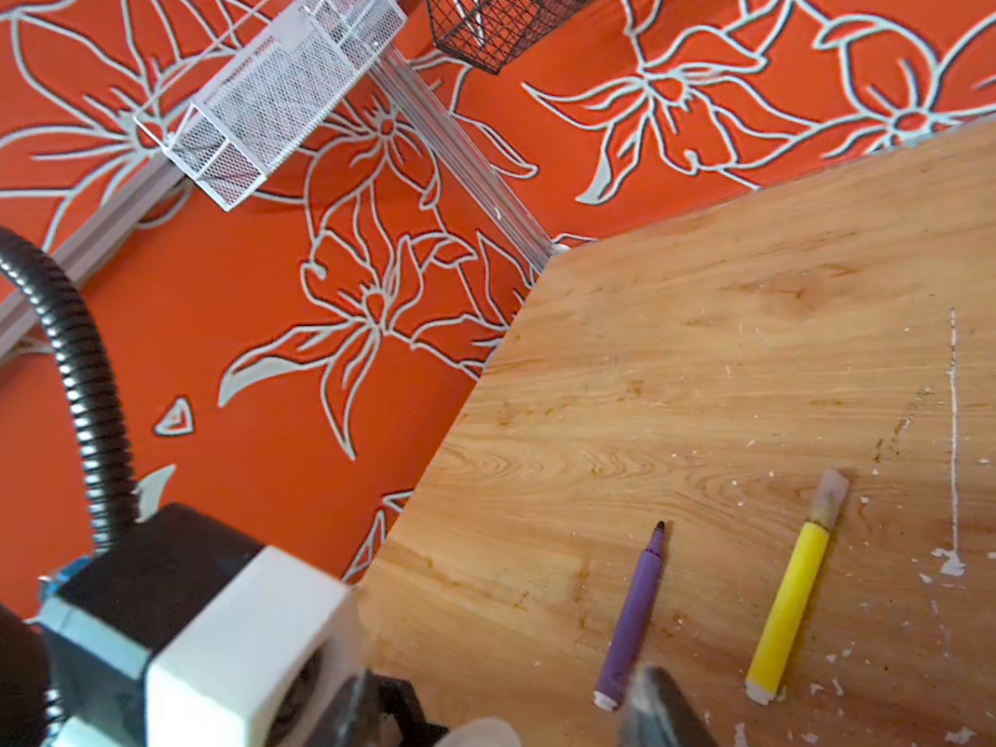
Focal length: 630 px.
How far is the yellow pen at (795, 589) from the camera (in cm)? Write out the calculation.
True size ≈ 13.5 cm
Edges: (757, 701), (836, 470)
Size in the image = sqrt((836 - 757)^2 + (701 - 470)^2) = 244 px
Distance from the camera = focal length * true size / size in the image = 630 * 13.5 / 244 = 34.9 cm
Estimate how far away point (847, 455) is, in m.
0.398
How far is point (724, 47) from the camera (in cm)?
60.4
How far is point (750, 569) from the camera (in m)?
0.395
